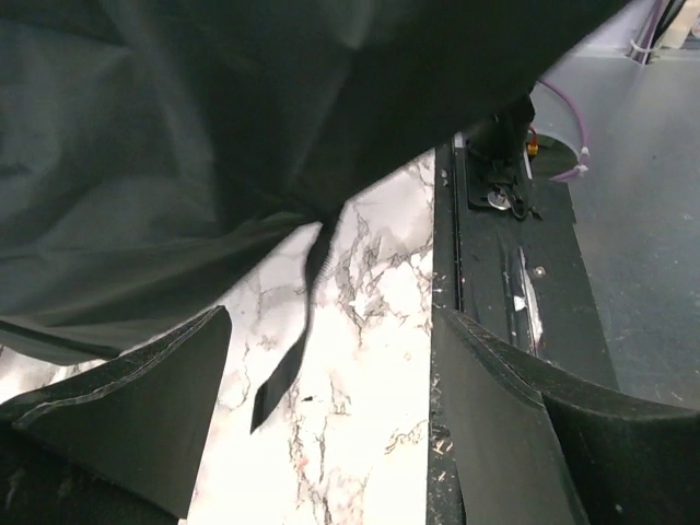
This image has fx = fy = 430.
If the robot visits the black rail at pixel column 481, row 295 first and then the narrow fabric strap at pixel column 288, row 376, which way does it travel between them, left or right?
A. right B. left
B. left
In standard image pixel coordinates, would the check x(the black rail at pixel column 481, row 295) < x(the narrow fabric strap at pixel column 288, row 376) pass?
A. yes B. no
B. no
